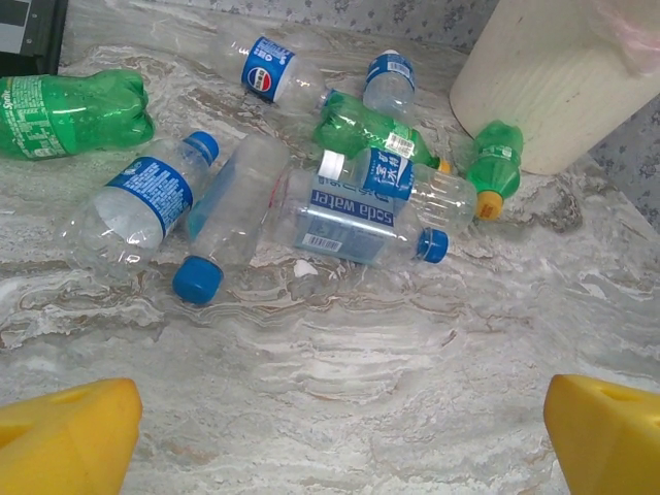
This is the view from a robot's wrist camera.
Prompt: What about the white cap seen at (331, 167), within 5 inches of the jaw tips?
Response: Nope.

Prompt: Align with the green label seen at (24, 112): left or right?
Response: Left.

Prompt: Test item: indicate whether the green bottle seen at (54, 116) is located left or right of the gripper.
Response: Left.

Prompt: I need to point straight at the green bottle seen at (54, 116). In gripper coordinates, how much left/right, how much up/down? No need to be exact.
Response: 22 centimetres left / 3 centimetres up.

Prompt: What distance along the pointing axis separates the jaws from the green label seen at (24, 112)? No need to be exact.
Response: 24 centimetres.

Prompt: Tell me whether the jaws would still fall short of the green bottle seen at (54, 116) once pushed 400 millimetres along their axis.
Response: Nope.

